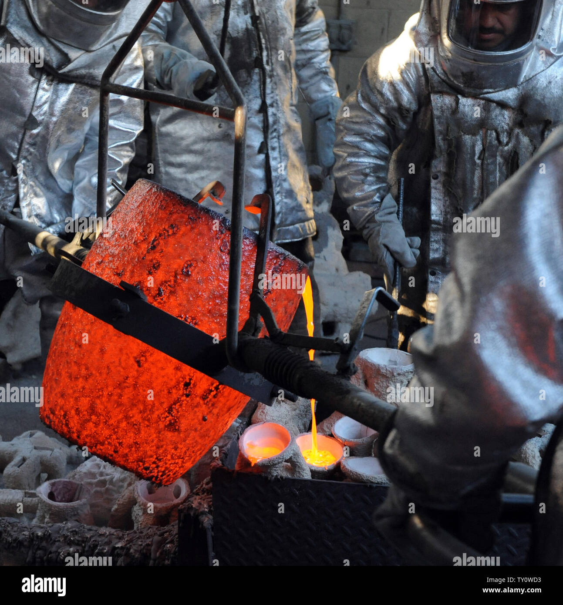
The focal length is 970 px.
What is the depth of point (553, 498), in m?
1.487
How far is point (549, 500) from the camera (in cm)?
148.8
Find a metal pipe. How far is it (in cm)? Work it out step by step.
Pixel: (313, 381)
Opposite edges: (239, 344), (388, 419)
Size in the image = sqrt((388 - 239)^2 + (419 - 344)^2) = 167 px
Actual size ≈ 27.3 cm
Depth = focal length * actual size / size in the image = 970 * 27.3 / 167 = 158.6 cm
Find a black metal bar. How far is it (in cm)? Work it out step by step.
Pixel: (154, 328)
Opposite edges: (56, 271), (271, 395)
Size in the image = sqrt((271 - 56)^2 + (395 - 271)^2) = 248 px
Actual size ≈ 43.1 cm
Depth = focal length * actual size / size in the image = 970 * 43.1 / 248 = 168.6 cm
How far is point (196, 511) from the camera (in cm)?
235.2
